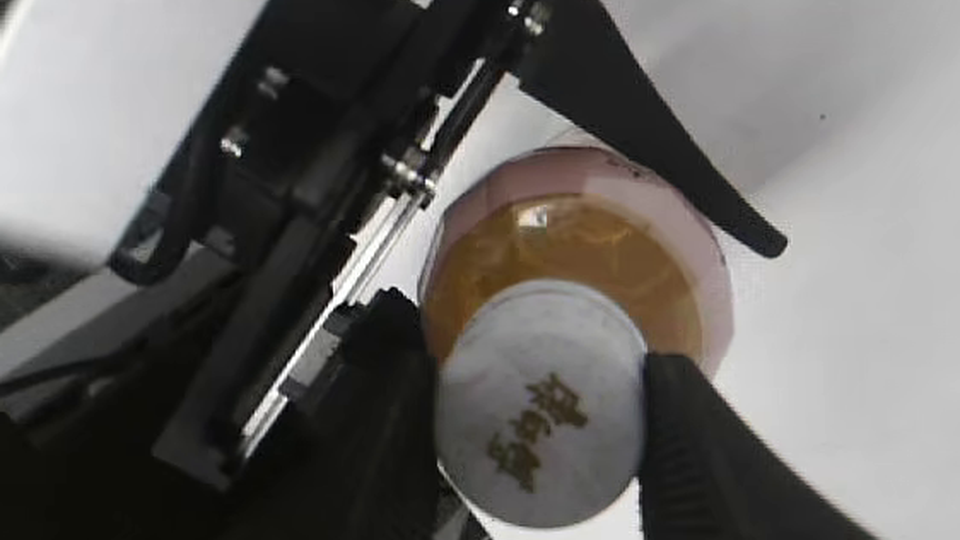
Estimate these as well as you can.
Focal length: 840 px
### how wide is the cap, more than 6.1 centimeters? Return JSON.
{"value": false}

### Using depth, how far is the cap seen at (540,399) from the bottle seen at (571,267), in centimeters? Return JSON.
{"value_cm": 4.0}

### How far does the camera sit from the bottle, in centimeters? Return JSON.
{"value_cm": 14.5}

